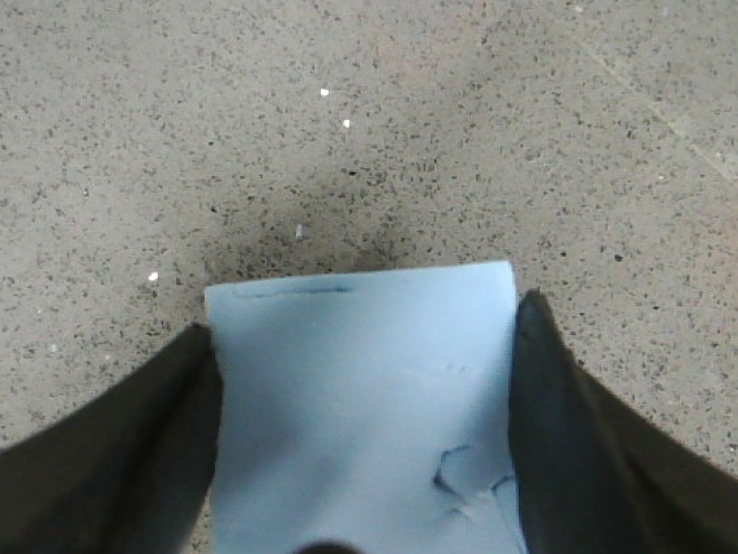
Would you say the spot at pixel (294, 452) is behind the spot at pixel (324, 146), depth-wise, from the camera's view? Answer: no
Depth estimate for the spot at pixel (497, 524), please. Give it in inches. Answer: 4.7
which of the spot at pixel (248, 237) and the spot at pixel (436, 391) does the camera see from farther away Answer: spot at pixel (248, 237)
